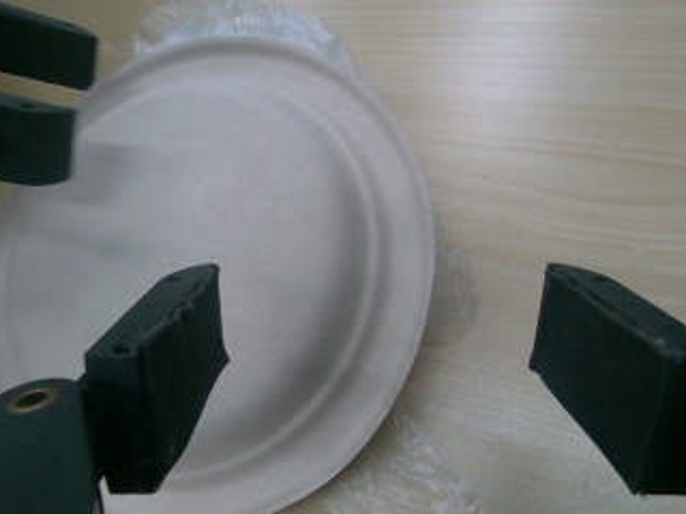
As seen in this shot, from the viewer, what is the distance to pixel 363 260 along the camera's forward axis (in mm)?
153

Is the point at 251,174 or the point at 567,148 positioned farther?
the point at 567,148

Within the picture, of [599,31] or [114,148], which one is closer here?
[114,148]

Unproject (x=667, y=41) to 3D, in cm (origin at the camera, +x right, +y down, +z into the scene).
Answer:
(16.3, -10.8, 23.5)

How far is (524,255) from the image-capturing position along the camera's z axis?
17.8 cm

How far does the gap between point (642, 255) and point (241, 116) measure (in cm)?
15.5

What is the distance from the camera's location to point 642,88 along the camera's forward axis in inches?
8.60

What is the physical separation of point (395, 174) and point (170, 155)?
0.277 feet

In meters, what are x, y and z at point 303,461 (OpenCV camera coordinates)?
(-0.012, 0.062, 0.141)

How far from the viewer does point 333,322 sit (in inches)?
5.88

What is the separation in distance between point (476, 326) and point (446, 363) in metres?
0.018

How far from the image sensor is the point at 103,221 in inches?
6.76

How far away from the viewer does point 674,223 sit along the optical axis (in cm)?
17.5

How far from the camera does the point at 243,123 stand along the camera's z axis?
0.171 m

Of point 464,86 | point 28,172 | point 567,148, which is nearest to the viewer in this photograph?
point 28,172

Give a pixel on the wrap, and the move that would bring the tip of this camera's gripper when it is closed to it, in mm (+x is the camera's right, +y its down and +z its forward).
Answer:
[419, 459], offset (16, 56, 31)

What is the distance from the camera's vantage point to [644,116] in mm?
208

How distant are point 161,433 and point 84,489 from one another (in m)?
0.021
